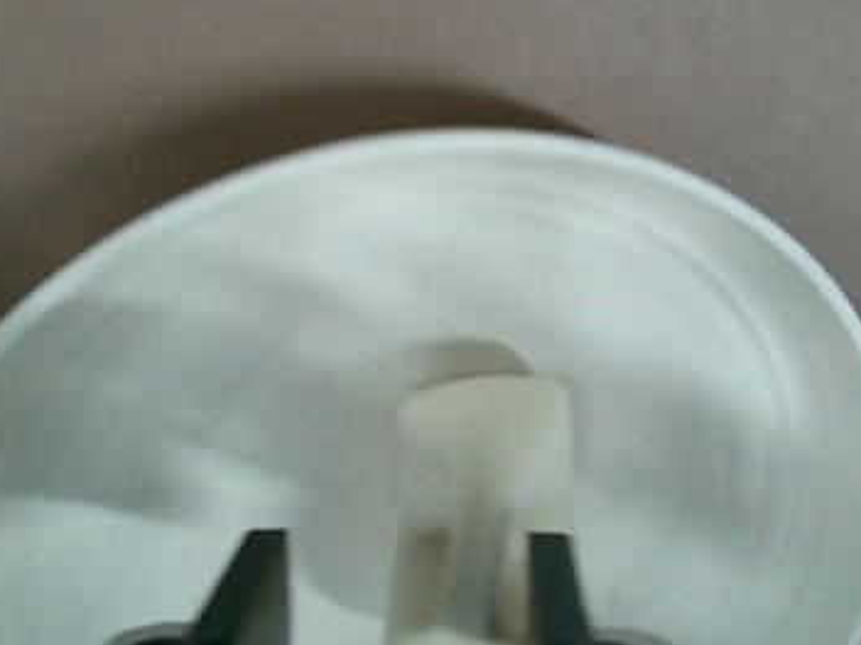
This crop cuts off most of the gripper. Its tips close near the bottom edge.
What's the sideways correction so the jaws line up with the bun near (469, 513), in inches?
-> 0.4 in right
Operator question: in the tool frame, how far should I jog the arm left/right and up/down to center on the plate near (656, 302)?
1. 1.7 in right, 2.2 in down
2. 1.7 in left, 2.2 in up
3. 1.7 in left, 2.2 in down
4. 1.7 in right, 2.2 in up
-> 4. 1.7 in right, 2.2 in up
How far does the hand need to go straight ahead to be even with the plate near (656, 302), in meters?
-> 0.007 m
